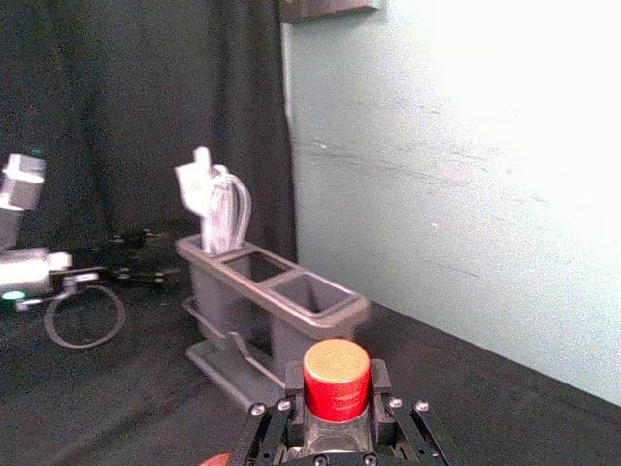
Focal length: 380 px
what's the real distance point [176, 115] to point [454, 210]
Report lengths in inches. Answer in JSON.
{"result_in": 26.7}
what's the real distance point [237, 163] to point [376, 345]
Report lengths in inches. Answer in JSON.
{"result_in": 27.0}
what's the real distance point [567, 49] to point [18, 185]
Report lengths in inches. Answer in JSON.
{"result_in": 30.2}
So how much further back is point [376, 345] than point [18, 185], then in inches? Answer in JSON.
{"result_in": 5.8}
How far does the camera sit from point [311, 185] in inches? Answer in JSON.
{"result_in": 41.6}
